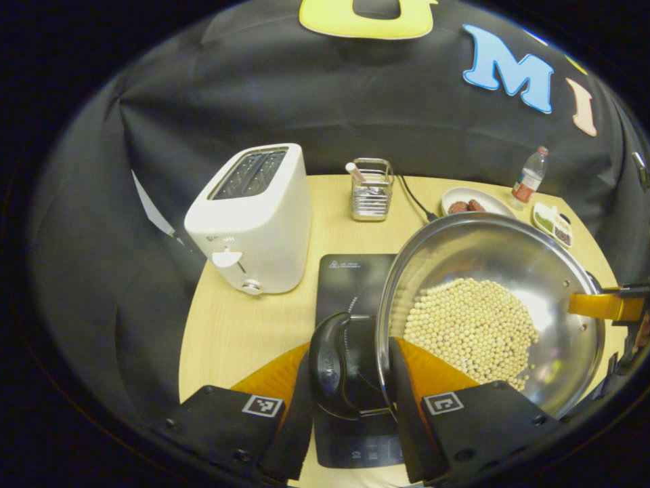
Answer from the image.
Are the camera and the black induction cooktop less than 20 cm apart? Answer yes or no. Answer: No
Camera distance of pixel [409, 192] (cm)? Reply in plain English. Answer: The range from the camera to pixel [409, 192] is 49.4 cm.
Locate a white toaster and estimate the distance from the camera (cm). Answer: [252, 220], 22.4 cm
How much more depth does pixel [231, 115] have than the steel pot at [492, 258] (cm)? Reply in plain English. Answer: The distance from the camera to pixel [231, 115] minus the distance to the steel pot at [492, 258] comes out to 20.9 cm.
